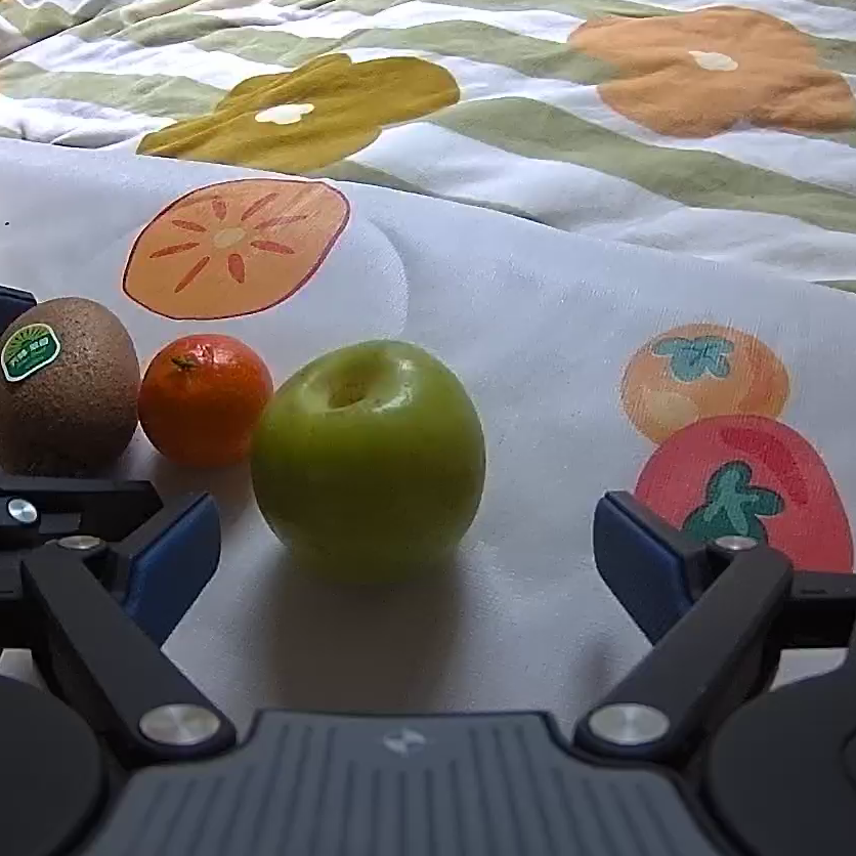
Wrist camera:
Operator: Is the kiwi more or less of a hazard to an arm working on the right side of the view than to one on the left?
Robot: less
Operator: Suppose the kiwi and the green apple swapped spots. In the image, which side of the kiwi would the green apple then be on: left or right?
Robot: left
